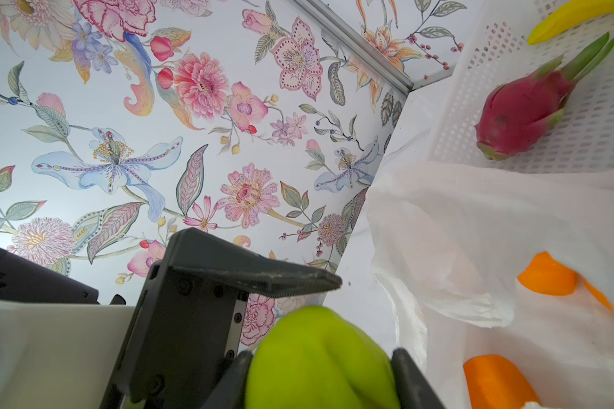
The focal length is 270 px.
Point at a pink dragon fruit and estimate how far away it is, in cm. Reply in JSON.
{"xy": [523, 108], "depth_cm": 34.6}
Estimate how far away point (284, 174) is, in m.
0.713
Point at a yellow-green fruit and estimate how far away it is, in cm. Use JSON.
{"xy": [321, 396], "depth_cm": 7.3}
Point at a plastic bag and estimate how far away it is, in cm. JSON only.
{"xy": [576, 359], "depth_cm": 27.5}
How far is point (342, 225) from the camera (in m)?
0.798
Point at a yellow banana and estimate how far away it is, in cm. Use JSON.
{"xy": [597, 3], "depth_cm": 36.0}
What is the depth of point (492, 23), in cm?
45.3
